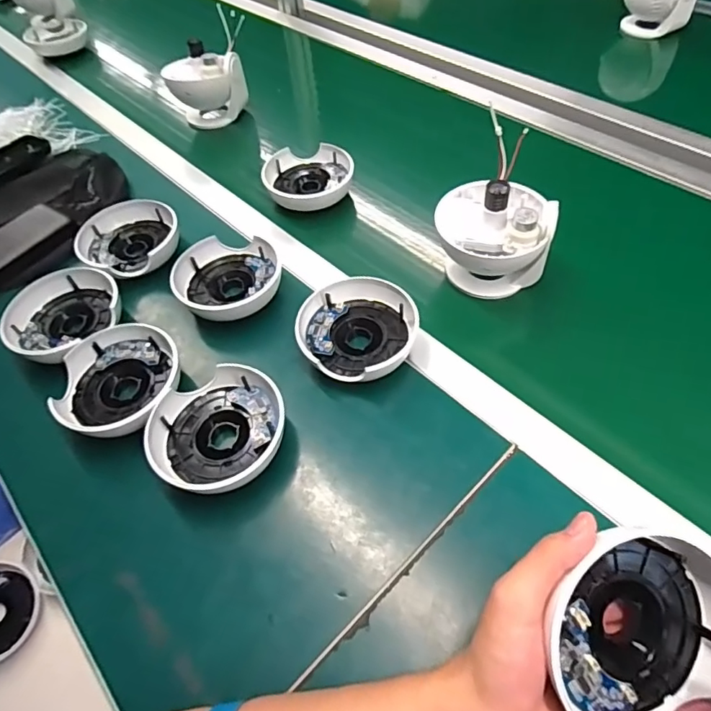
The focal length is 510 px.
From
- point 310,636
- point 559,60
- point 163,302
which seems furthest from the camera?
point 559,60

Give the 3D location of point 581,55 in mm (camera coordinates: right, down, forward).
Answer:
(510, -676, 1122)

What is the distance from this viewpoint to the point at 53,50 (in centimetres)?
102.4

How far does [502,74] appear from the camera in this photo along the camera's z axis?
2.828ft

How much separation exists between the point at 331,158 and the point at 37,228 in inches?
15.31

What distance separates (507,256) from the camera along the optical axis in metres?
0.51

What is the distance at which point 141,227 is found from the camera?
65.4cm

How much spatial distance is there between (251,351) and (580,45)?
1081 mm

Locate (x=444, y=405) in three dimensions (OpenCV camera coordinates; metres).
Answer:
(0.083, 0.046, 0.482)

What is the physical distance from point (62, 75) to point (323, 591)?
3.544ft

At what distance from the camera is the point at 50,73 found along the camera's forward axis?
3.213 ft

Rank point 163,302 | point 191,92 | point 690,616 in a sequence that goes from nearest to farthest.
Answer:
1. point 690,616
2. point 163,302
3. point 191,92

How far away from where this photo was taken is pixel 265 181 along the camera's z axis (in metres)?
0.67

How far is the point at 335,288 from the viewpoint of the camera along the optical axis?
536 millimetres

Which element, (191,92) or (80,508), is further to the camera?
(191,92)

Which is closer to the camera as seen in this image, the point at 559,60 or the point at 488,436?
the point at 488,436

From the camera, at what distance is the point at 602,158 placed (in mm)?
695

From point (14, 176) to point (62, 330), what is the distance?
0.38 meters

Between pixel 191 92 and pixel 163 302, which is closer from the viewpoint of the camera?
pixel 163 302

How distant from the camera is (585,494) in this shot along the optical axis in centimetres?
42.0

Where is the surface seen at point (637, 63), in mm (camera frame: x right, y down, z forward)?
(520, -537, 916)

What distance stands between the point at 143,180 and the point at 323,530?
1.915ft

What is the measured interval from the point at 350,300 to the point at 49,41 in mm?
990
